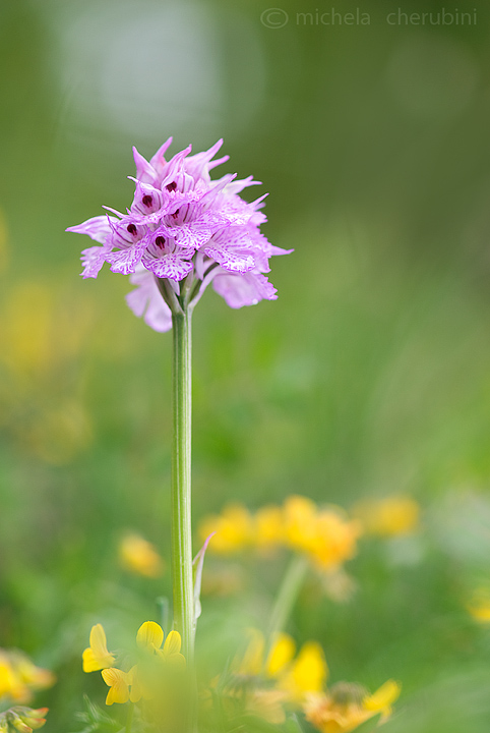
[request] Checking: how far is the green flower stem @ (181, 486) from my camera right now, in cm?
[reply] Approx. 14.3 centimetres.
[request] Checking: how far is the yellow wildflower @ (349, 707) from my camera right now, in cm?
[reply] Approx. 16.2 centimetres.
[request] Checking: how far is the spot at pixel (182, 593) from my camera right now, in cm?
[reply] Approx. 14.2 centimetres.
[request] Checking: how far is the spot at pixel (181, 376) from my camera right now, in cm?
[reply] Approx. 14.4 centimetres.
